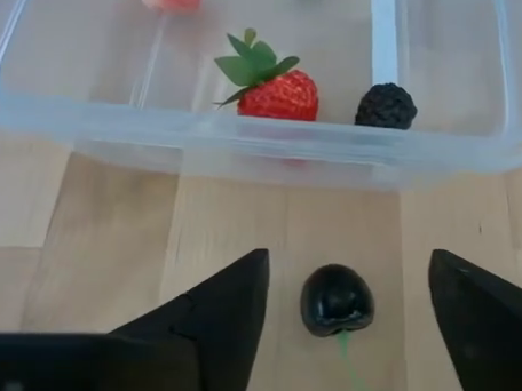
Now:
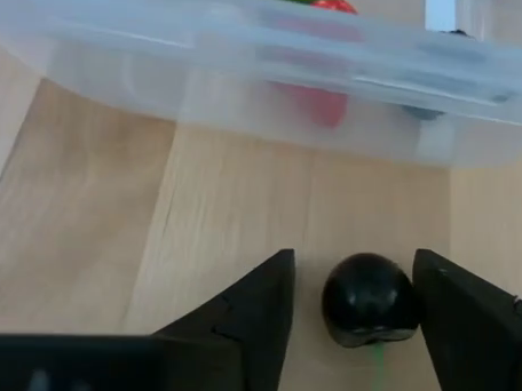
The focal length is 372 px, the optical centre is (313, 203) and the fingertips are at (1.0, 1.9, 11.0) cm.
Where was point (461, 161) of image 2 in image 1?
[407, 185]
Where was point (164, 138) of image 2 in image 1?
[170, 187]
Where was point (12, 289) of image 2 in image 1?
[65, 312]
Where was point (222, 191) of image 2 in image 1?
[219, 223]
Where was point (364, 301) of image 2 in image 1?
[331, 300]
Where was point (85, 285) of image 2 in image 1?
[119, 303]
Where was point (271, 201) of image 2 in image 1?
[257, 227]
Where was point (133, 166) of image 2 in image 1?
[147, 210]
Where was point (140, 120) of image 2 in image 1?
[149, 175]
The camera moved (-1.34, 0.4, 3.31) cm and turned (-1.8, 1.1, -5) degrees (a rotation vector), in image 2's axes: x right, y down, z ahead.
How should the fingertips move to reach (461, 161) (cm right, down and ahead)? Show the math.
Same point in image 1: (407, 185)
Lens distortion: small
With the camera's turn undone = (407, 185) rotated by (1.8, -1.1, 5) degrees = (401, 181)
Disparity in x = 401 − 461 = -60 px
Pixels from centre = 401 − 313 = 88 px
Depth = (focal length × move right − pixels from centre × move ahead) / disparity = (372 × (-1.34) − 88 × 3.31) / (-60) = (-498.48 − 291.28) / (-60) = -789.76 / (-60) = 13.2 cm
Right of the camera = (x − centre x) × depth / focal length = (461 − 313) × 13.2 / 372 = 5.3 cm
Down from the camera = (y − centre y) × depth / focal length = (161 − 203) × 13.2 / 372 = -1.5 cm
Offset = (right, down, depth) − fingertips = (5.3, -1.5, 13.2) − (1.0, 1.9, 11.0) = (4.3, -3.4, 2.2) cm
If I closed now, would that point be between the fingertips? no
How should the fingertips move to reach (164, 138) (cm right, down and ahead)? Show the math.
Same point in image 1: (170, 187)
Lens distortion: small
With the camera's turn undone = (170, 187) rotated by (1.8, -1.1, 5) degrees = (164, 162)
Disparity in y = 162 − 138 = 24 px
Pixels from centre = 162 − 203 = -41 px
Depth = (focal length × move down − pixels from centre × move ahead) / disparity = (372 × 0.4 − (-41) × 3.31) / 24 = (148.8 − (-135.71)) / 24 = 284.51 / 24 = 11.9 cm
Right of the camera = (x − centre x) × depth / focal length = (164 − 313) × 11.9 / 372 = -4.8 cm
Down from the camera = (y − centre y) × depth / focal length = (138 − 203) × 11.9 / 372 = -2.1 cm
Offset = (right, down, depth) − fingertips = (-4.8, -2.1, 11.9) − (1.0, 1.9, 11.0) = (-5.8, -4.0, 0.9) cm
If I closed now, would that point be between the fingertips? no
